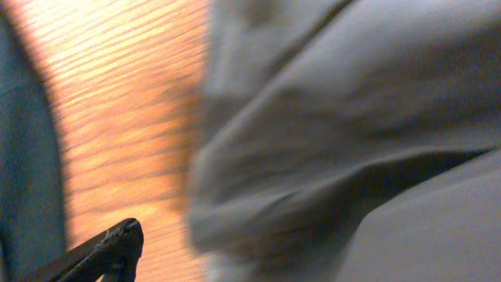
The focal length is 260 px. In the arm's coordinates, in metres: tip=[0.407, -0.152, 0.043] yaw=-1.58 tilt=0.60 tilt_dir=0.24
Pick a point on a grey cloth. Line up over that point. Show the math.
Grey cloth: pixel (352, 89)
Spot straight below the gripper: (265, 211)
Error right in the image ≈ 0.049 m
Error up in the image ≈ 0.069 m
Image right, in the arm's axes = (cos(yaw), sin(yaw)) = (cos(-1.58), sin(-1.58)) = (-0.009, -1.000)
Image up, in the arm's axes = (-sin(yaw), cos(yaw)) = (1.000, -0.009)
Move = error right × image right + error up × image up = 0.049 × (-0.009, -1.000) + 0.069 × (1.000, -0.009) = (0.069, -0.050) m
New position = tip + move = (0.407, -0.152) + (0.069, -0.050) = (0.476, -0.202) m
Distance to move = √(0.069² + (-0.050)²) = 0.085 m
Lined up to begin with (within 0.02 m)? 0.085 ≥ 0.02, so no
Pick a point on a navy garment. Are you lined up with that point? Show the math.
Navy garment: pixel (32, 211)
Spot straight below the gripper: (265, 211)
Error right in the image ≈ -0.151 m
Error up in the image ≈ -0.004 m
Image right, in the arm's axes = (cos(yaw), sin(yaw)) = (cos(-1.58), sin(-1.58)) = (-0.009, -1.000)
Image up, in the arm's axes = (-sin(yaw), cos(yaw)) = (1.000, -0.009)
Move = error right × image right + error up × image up = -0.151 × (-0.009, -1.000) + (-0.004) × (1.000, -0.009) = (-0.003, 0.151) m
New position = tip + move = (0.407, -0.152) + (-0.003, 0.151) = (0.404, -0.001) m
Distance to move = √((-0.003)² + 0.151²) = 0.151 m
Lined up (within 0.02 m)? 0.151 ≥ 0.02, so no
